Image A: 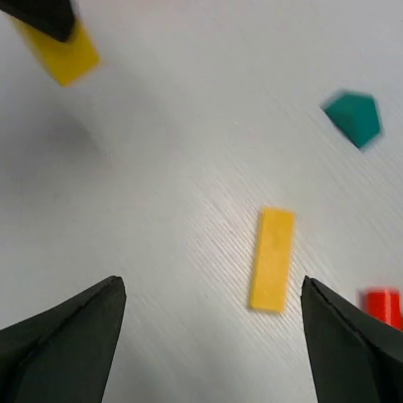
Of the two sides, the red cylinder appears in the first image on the right.
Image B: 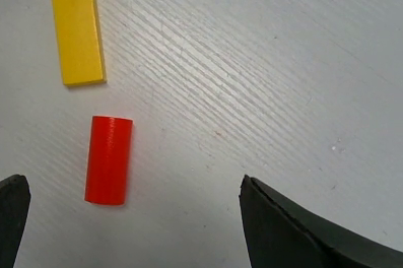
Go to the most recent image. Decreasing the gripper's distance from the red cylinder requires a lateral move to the left.
